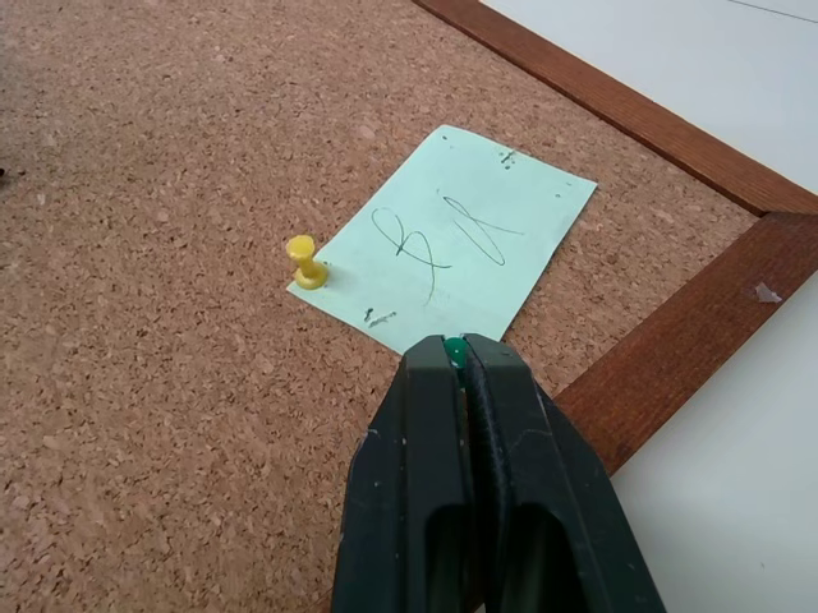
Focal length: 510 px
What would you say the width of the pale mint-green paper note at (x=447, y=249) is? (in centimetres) 4.9 centimetres, roughly.
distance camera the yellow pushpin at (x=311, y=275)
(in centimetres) Maybe 11.8 centimetres.
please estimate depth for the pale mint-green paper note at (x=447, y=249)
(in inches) 5.0 inches.
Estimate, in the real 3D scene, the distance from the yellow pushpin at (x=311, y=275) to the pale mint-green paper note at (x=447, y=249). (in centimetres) Around 3.4 centimetres.
